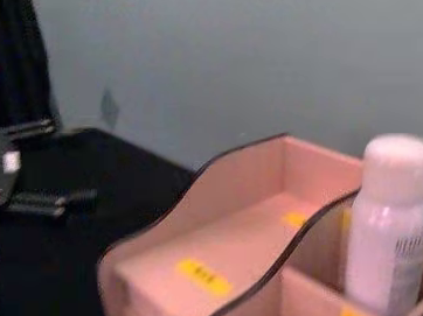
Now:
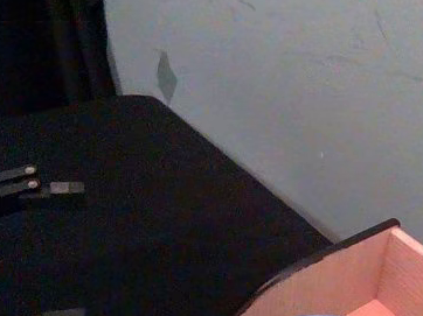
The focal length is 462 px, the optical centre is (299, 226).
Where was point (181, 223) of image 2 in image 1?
[139, 201]
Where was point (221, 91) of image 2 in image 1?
[159, 109]
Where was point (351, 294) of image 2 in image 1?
[266, 184]
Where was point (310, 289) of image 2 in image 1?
[240, 171]
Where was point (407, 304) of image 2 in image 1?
[301, 186]
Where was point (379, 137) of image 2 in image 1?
[278, 111]
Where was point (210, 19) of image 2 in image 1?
[148, 54]
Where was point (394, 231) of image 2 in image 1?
[286, 139]
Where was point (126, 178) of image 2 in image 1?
[88, 179]
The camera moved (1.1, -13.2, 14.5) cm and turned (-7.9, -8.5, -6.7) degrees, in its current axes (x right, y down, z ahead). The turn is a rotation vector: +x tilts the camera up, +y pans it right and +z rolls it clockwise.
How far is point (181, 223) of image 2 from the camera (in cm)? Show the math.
Same point in image 1: (139, 201)
Lens distortion: small
Corrected for the turn = (139, 201) rotated by (7.9, 8.5, 6.7) degrees = (218, 124)
Disparity in y = 124 - 223 = -99 px
Pixels from centre = 124 - 226 = -102 px
Depth = (focal length × move down - pixels from centre × move ahead) / disparity = (462 × (-13.2) - (-102) × 14.5) / (-99) = (-6098.4 - (-1479)) / (-99) = -4619.4 / (-99) = 46.7 cm
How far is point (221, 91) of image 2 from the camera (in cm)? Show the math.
Same point in image 1: (159, 109)
Lens distortion: small
Corrected for the turn = (159, 109) rotated by (7.9, 8.5, 6.7) degrees = (245, 31)
Disparity in y = 31 - 91 = -60 px
Pixels from centre = 31 - 226 = -195 px
Depth = (focal length × move down - pixels from centre × move ahead) / disparity = (462 × (-13.2) - (-195) × 14.5) / (-60) = (-6098.4 - (-2827.5)) / (-60) = -3270.9 / (-60) = 54.5 cm
